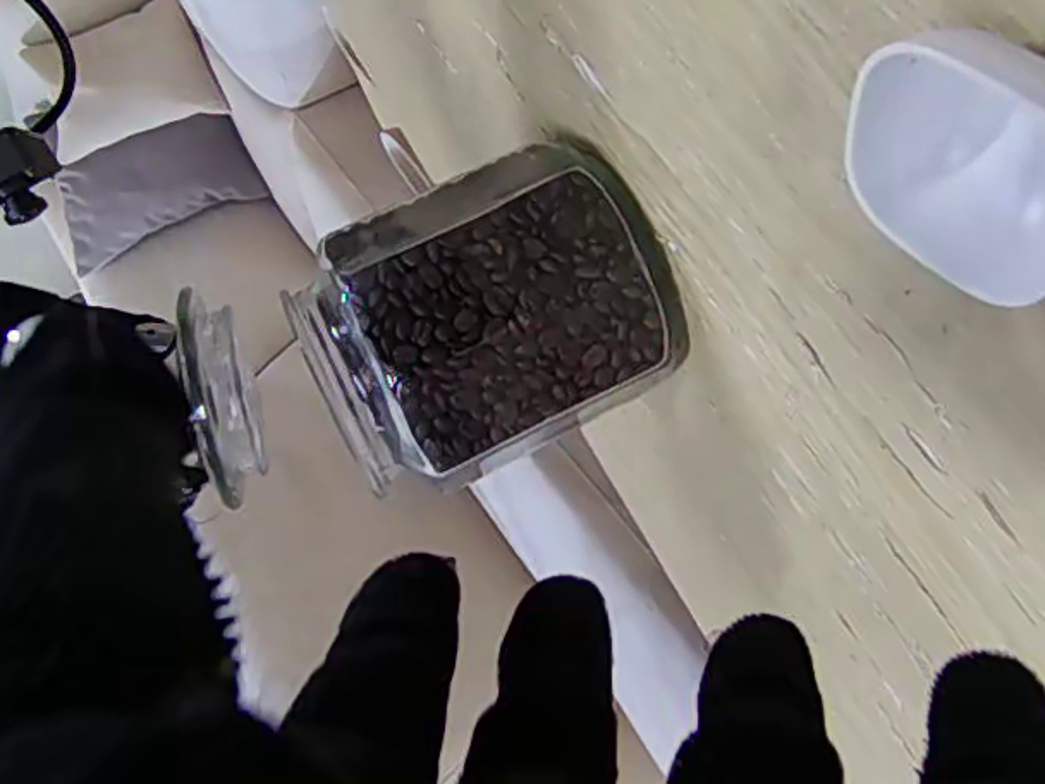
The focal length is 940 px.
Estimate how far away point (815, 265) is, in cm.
26.4
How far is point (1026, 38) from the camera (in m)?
0.159
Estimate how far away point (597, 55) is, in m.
0.342
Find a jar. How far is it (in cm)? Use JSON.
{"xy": [490, 315], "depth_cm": 35.2}
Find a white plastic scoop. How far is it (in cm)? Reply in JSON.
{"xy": [980, 126], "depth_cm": 15.4}
